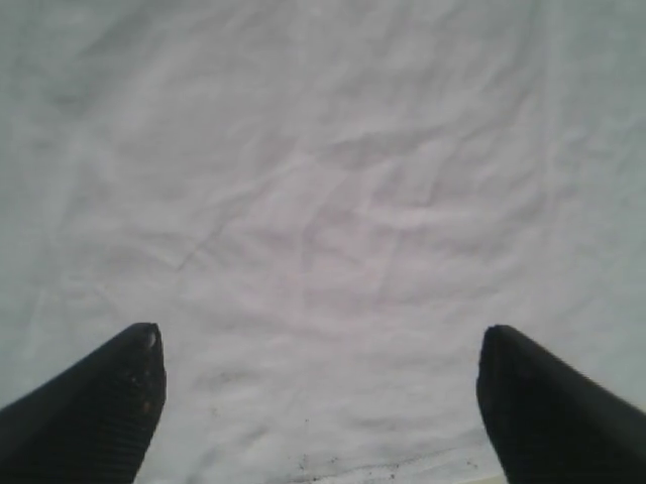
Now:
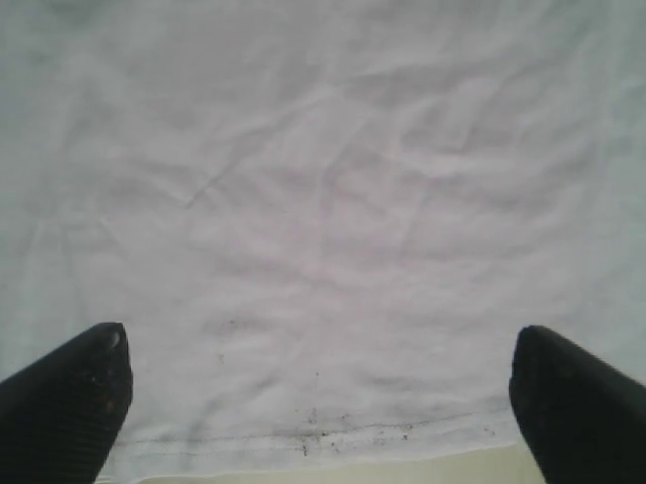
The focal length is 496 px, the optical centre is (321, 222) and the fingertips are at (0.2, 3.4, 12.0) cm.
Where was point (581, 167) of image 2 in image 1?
[534, 214]
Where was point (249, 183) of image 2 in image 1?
[235, 244]
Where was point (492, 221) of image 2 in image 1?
[457, 266]
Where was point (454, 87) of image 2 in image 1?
[415, 148]
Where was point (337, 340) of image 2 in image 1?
[323, 386]
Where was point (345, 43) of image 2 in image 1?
[317, 117]
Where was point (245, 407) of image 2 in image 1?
[239, 458]
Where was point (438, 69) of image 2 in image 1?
[399, 134]
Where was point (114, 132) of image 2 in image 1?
[108, 205]
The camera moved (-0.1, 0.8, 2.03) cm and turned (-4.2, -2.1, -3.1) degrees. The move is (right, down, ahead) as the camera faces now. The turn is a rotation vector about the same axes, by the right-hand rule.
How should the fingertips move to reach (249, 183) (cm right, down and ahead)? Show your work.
In image 1: (235, 244)
Lens distortion: small
With the camera's turn undone = (235, 244) rotated by (4.2, 2.1, 3.1) degrees = (254, 203)
Shift in y = 203 - 183 = 20 px
Pixels from centre = 203 - 222 = -19 px
Depth = (focal length · move down - pixels from centre · move ahead) / shift = (496 · 0.8 - (-19) · 2.03) / 20 = (396.8 - (-38.57)) / 20 = 435.37 / 20 = 21.8 cm
Right of the camera = (x - centre x) · depth / focal length = (249 - 321) · 21.8 / 496 = -3.2 cm
Down from the camera = (y - centre y) · depth / focal length = (183 - 222) · 21.8 / 496 = -1.7 cm
Offset = (right, down, depth) - fingertips = (-3.2, -1.7, 21.8) - (0.2, 3.4, 12.0) = (-3.4, -5.1, 9.8) cm
Is that point where the fingertips would close? no
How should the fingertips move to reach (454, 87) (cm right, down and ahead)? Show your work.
In image 1: (415, 148)
Lens distortion: small
With the camera's turn undone = (415, 148) rotated by (4.2, 2.1, 3.1) degrees = (440, 115)
Shift in y = 115 - 87 = 28 px
Pixels from centre = 115 - 222 = -107 px
Depth = (focal length · move down - pixels from centre · move ahead) / shift = (496 · 0.8 - (-107) · 2.03) / 28 = (396.8 - (-217.21)) / 28 = 614.01 / 28 = 21.9 cm
Right of the camera = (x - centre x) · depth / focal length = (454 - 321) · 21.9 / 496 = 5.9 cm
Down from the camera = (y - centre y) · depth / focal length = (87 - 222) · 21.9 / 496 = -6.0 cm
Offset = (right, down, depth) - fingertips = (5.9, -6.0, 21.9) - (0.2, 3.4, 12.0) = (5.7, -9.4, 9.9) cm
Is that point where the fingertips would close? no
